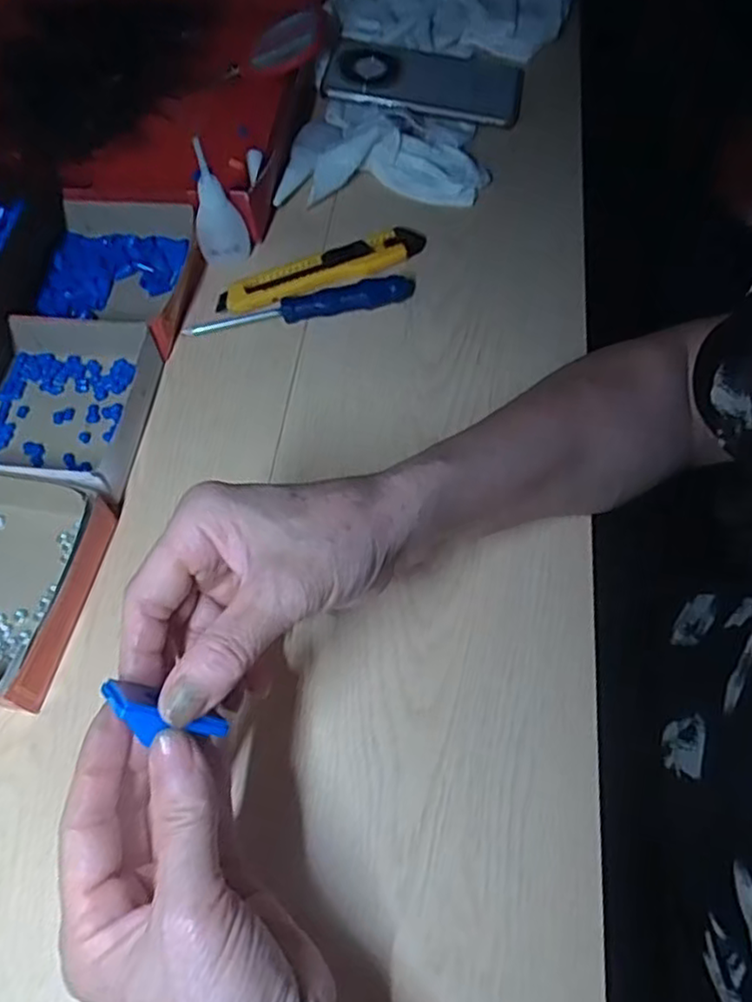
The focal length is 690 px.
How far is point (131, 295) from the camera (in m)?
0.472
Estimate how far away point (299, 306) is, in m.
0.468
